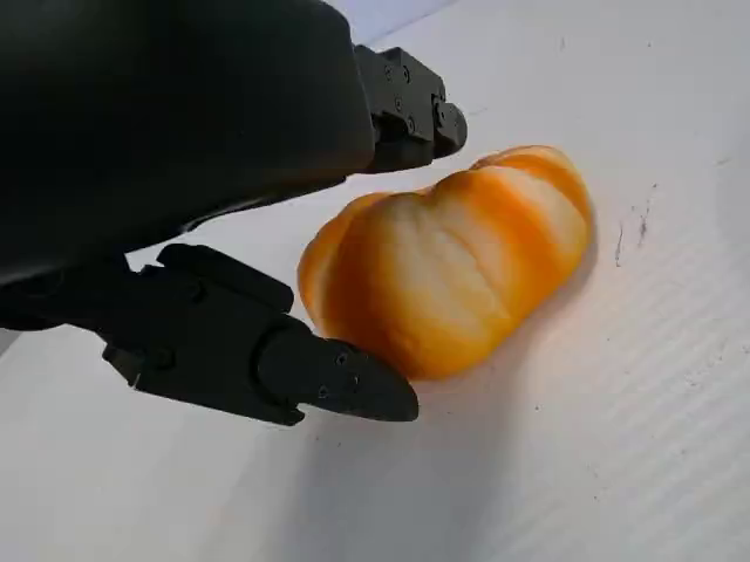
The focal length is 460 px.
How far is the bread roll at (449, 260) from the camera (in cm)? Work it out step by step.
Real size ≈ 5.8 cm
Endpoints: (426, 188), (482, 360)
Size in the image = √((482 - 426)² + (360 - 188)²) = 181 px
Distance = focal length × real size / size in the image = 460 × 5.8 / 181 = 14.7 cm
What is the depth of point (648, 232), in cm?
15.9
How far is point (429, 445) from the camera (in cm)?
14.8
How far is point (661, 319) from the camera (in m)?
0.136
